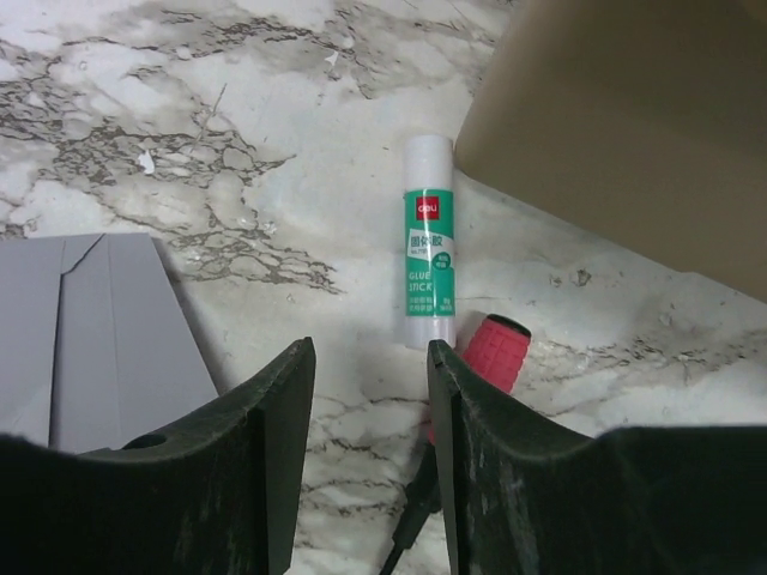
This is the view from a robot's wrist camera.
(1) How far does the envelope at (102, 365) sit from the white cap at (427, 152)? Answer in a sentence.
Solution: In the real scene, the white cap at (427, 152) and the envelope at (102, 365) are separated by 15.1 cm, point to point.
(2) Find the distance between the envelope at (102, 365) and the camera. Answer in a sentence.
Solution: The z-distance from the camera to the envelope at (102, 365) is 18.2 cm.
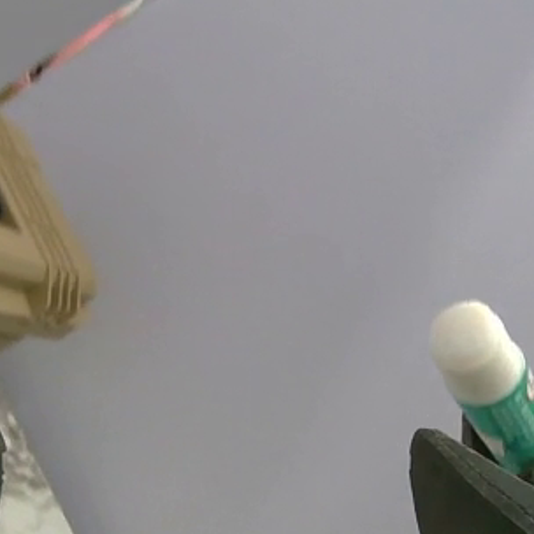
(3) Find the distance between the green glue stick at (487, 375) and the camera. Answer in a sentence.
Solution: The z-distance from the camera to the green glue stick at (487, 375) is 16.6 cm.
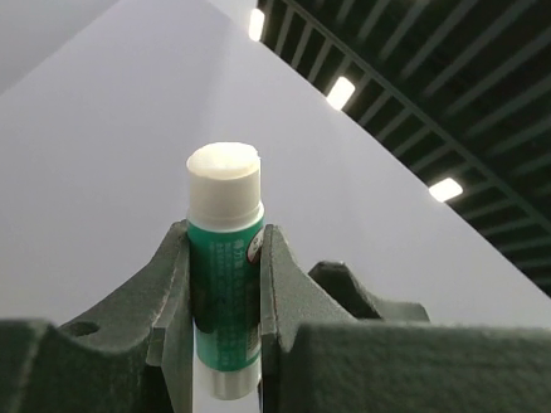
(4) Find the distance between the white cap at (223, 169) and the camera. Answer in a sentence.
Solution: The z-distance from the camera to the white cap at (223, 169) is 11.4 cm.
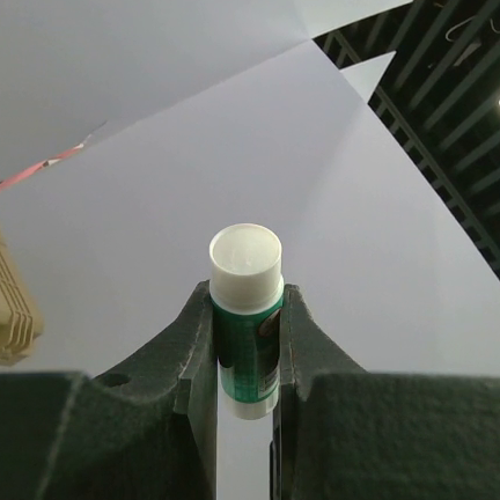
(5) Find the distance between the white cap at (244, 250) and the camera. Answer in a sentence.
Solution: The z-distance from the camera to the white cap at (244, 250) is 11.4 cm.
